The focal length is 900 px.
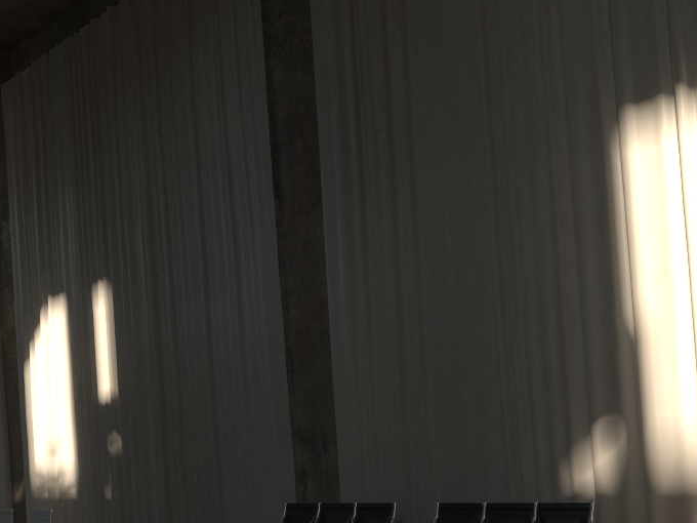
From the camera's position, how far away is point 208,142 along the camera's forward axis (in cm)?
1337

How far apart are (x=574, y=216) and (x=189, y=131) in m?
6.75

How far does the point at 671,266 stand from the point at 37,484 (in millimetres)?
12699

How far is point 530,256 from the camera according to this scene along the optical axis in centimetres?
920

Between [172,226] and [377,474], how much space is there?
17.8 ft

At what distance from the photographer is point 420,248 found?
33.8ft

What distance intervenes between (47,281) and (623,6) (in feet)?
37.5

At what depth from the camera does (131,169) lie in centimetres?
1485

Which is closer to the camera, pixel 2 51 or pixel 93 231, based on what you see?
pixel 93 231

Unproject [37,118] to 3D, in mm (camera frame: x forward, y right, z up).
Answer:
(17257, -5552, 2483)

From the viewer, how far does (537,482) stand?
881cm

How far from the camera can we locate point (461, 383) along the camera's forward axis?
9641 millimetres

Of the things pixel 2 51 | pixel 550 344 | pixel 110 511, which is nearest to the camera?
pixel 550 344

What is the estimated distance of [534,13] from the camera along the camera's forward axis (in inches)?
374

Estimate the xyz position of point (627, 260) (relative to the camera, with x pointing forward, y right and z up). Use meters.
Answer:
(8.46, 2.63, 0.01)

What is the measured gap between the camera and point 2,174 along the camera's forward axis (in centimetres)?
1859

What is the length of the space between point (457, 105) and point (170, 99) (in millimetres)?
5546

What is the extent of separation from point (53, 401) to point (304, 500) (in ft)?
21.5

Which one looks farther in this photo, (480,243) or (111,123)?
(111,123)

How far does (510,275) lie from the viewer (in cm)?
929

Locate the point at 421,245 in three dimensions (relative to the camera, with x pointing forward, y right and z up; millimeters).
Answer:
(10309, 830, 172)

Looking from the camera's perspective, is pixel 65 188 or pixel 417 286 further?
pixel 65 188

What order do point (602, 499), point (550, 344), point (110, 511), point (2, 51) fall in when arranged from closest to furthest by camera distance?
point (602, 499) → point (550, 344) → point (110, 511) → point (2, 51)
